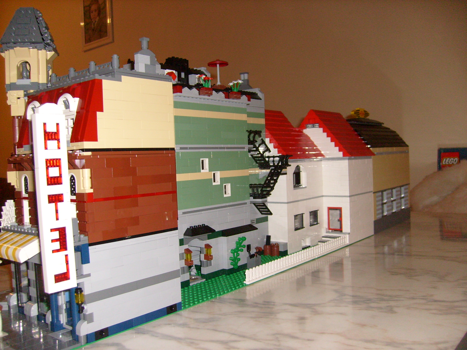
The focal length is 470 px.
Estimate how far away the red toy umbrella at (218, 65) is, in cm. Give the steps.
Edges: (209, 62), (220, 84)
Actual size ≈ 3.9 cm
Size in the image = sqrt((220 - 209)^2 + (84 - 62)^2) = 25 px
Depth = focal length * actual size / size in the image = 470 * 3.9 / 25 = 73.3 cm
